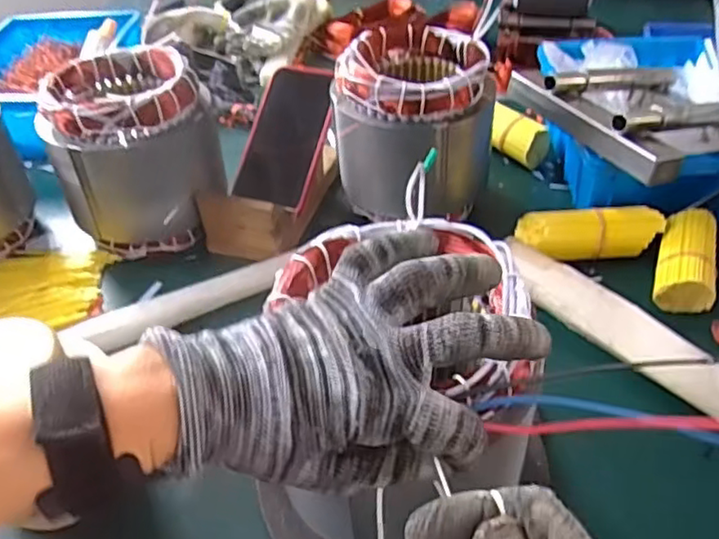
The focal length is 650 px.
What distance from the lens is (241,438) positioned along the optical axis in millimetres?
263

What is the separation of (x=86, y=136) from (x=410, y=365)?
419mm

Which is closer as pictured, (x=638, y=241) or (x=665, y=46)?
(x=638, y=241)

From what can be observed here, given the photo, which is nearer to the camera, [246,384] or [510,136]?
[246,384]

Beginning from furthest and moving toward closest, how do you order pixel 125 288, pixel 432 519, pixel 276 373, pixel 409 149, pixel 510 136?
1. pixel 510 136
2. pixel 125 288
3. pixel 409 149
4. pixel 276 373
5. pixel 432 519

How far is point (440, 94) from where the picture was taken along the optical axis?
55.4cm

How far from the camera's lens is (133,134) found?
568 mm

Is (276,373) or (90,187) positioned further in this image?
(90,187)

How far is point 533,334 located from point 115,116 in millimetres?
423

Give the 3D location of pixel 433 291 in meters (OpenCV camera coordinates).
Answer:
(0.032, 0.009, 0.277)

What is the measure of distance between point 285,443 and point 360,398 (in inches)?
1.38

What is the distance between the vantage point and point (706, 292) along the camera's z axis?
53.7cm

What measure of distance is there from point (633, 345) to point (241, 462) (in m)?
0.341

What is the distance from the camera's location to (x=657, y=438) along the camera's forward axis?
46.1 cm

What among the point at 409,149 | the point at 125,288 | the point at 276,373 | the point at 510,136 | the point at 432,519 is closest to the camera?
the point at 432,519

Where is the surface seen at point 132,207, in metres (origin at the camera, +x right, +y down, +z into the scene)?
(-0.213, -0.058, 0.609)

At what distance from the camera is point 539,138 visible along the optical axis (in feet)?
2.370

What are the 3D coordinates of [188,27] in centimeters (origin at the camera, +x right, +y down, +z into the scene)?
(-26.5, -37.5, 100.5)

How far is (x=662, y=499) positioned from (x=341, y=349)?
1.023 feet

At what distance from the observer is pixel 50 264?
2.073 ft

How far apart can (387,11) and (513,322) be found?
893mm

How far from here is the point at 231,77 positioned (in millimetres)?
907

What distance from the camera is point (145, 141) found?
0.577m
